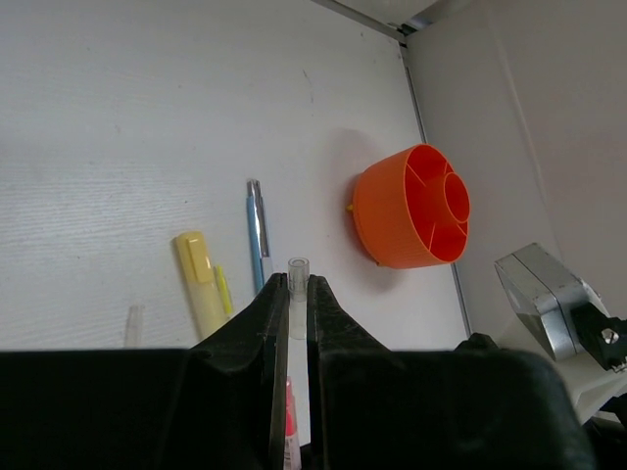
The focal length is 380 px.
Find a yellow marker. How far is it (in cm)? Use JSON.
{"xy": [208, 307], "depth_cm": 32.6}
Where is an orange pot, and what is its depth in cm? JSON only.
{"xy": [409, 198], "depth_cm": 45.8}
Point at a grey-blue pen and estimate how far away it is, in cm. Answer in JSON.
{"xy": [258, 229], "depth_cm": 38.2}
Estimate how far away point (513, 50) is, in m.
0.64
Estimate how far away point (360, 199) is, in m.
0.47
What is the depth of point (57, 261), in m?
0.26
